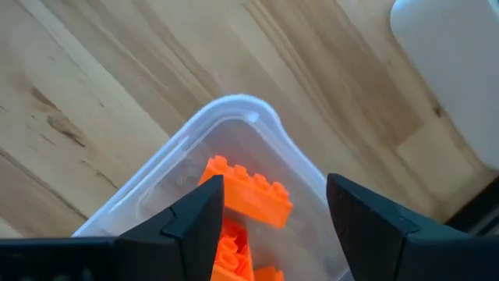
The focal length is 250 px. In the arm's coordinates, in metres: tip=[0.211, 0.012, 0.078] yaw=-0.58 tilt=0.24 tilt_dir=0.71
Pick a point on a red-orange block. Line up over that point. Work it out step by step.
Red-orange block: at (257, 198)
Spot straight below the gripper: (259, 149)
Gap right in the image ≈ -0.004 m
Gap up in the image ≈ -0.029 m
Image right, in the arm's axes = (cos(yaw), sin(yaw)) = (cos(-0.58), sin(-0.58)) = (0.836, -0.548)
Image up, in the arm's axes = (-sin(yaw), cos(yaw)) = (0.548, 0.836)
Move = gap right * image right + gap up * image up = -0.004 * (0.836, -0.548) + (-0.029) * (0.548, 0.836) = (-0.019, -0.022) m
Target = tip + move = (0.211, 0.012) + (-0.019, -0.022) = (0.192, -0.010) m
Distance to move = sqrt((-0.019)^2 + (-0.022)^2) = 0.029 m
Lined up before moving (within 0.02 m)? 0.029 >= 0.02, so no
